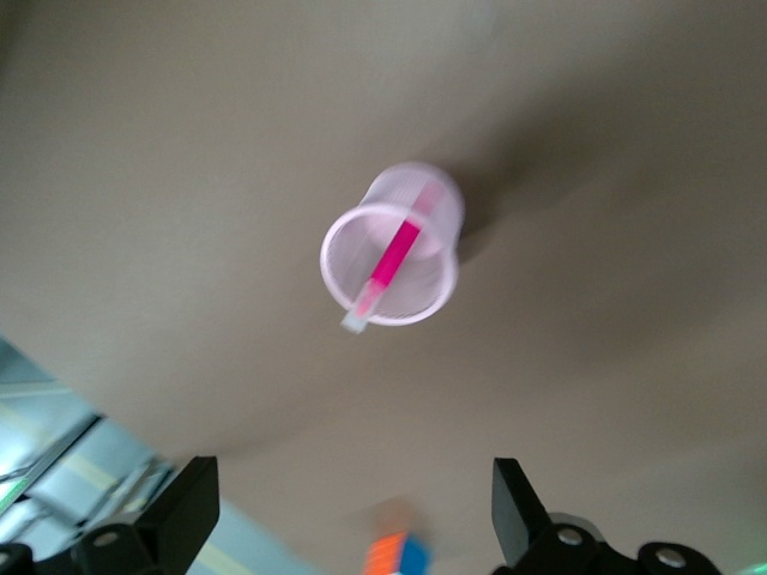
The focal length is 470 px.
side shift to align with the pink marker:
Right: 24 mm.
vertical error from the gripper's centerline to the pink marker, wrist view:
Up: 87 mm.
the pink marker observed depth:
342 mm.
